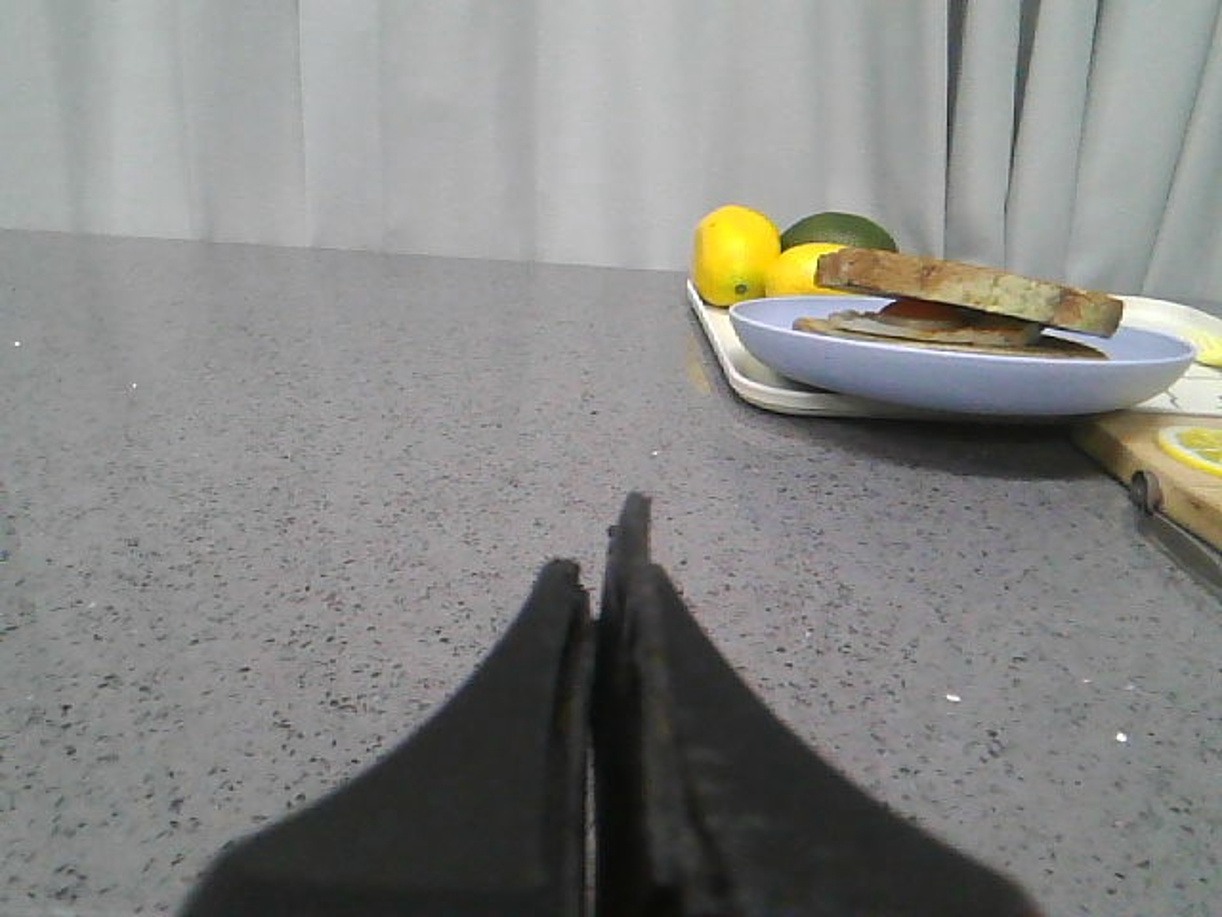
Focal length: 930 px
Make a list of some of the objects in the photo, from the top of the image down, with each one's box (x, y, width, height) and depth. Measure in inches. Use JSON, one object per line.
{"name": "white curtain", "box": [0, 0, 1222, 300], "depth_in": 30.0}
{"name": "yellow lemon", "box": [691, 204, 90, 104], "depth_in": 24.7}
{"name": "yellow lemon", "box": [764, 243, 82, 53], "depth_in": 23.6}
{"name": "brown bread slice", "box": [815, 248, 308, 88], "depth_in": 17.0}
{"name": "white tray", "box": [685, 281, 537, 137], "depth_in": 27.8}
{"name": "light blue plate", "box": [729, 296, 464, 120], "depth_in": 15.2}
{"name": "brown bread slice", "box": [792, 317, 315, 42], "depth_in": 18.3}
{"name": "wooden cutting board", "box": [1073, 411, 149, 139], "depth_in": 16.2}
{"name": "metal knife", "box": [1128, 470, 94, 128], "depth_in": 14.4}

